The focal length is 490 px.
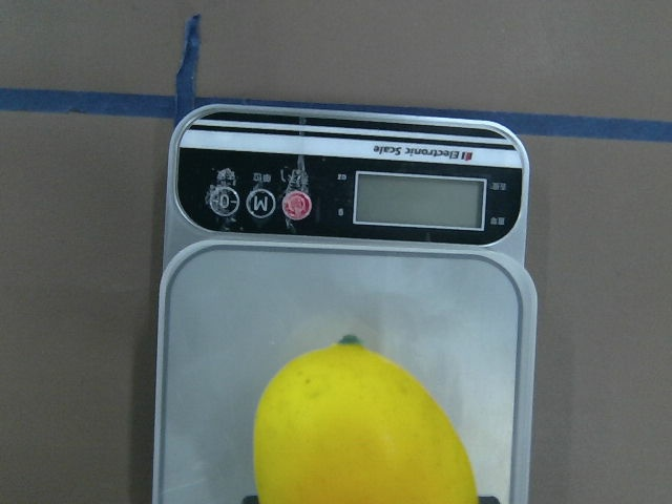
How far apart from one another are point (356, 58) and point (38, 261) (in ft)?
0.56

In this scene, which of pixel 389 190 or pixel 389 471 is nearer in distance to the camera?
pixel 389 471

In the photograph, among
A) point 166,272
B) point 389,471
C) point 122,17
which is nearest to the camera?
point 389,471

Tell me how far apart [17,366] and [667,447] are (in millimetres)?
302

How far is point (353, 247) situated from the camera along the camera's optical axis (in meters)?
0.19

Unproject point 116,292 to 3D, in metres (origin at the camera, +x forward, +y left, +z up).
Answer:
(0.218, 0.099, -0.017)

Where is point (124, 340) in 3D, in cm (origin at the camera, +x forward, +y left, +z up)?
(21.9, 9.5, -3.9)

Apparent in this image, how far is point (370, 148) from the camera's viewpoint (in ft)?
0.65

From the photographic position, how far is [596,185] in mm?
224

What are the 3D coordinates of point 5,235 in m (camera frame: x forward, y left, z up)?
(0.217, 0.148, 0.008)

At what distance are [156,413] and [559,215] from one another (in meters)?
0.19

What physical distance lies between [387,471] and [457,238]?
0.316ft

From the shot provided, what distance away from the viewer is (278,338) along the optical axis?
0.19 m

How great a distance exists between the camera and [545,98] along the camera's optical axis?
8.76 inches

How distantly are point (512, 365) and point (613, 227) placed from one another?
8.8cm

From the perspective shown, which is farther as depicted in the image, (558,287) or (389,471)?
(558,287)

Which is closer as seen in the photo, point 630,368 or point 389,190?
point 389,190

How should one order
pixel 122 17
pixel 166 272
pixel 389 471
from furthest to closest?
pixel 122 17 > pixel 166 272 > pixel 389 471

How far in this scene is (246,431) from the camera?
0.19 meters

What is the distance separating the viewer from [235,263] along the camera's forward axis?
0.18m

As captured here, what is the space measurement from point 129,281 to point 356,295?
0.10 metres

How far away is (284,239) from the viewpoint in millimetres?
199

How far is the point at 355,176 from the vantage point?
199 millimetres
